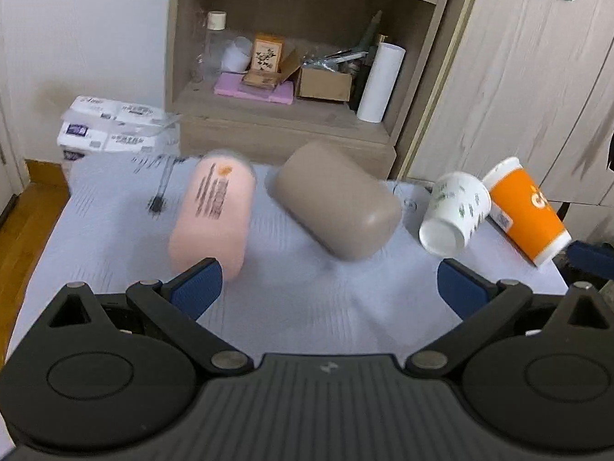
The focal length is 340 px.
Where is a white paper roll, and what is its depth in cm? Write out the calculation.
Location: (381, 82)
Edge pixels: (367, 79), (394, 87)
Apparent span = sqrt((394 - 367)^2 + (87 - 79)^2) = 28 px
Actual span ≈ 6.0 cm
Distance from the camera = focal length * actual span / apparent span = 340 * 6.0 / 28 = 72.9 cm
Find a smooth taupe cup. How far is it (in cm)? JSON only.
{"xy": [338, 203], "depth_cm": 28.6}
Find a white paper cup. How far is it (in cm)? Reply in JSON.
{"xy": [455, 212], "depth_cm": 32.5}
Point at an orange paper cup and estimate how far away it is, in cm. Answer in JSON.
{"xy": [526, 214], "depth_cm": 36.5}
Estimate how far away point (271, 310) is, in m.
0.254
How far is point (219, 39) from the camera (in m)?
0.689
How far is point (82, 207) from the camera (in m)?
0.276
